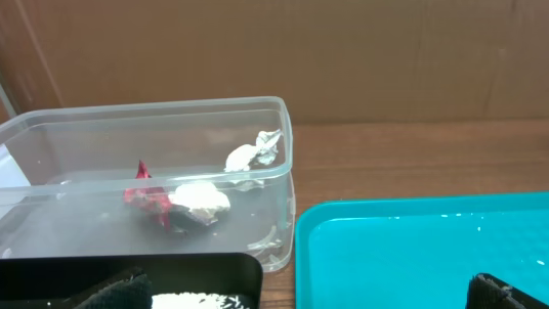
Operator: distance from camera to the red wrapper at (145, 201)? I need it in centimetres.
Robot: around 27.2 centimetres
Operator: How deep is the large teal tray at (444, 260) relative to the fingertips, in the gripper's pointing direction? I need it in centimetres.
Robot: around 17.7 centimetres
Operator: is the large teal tray at (444, 260) on the gripper's right side
(yes/no)
Robot: yes
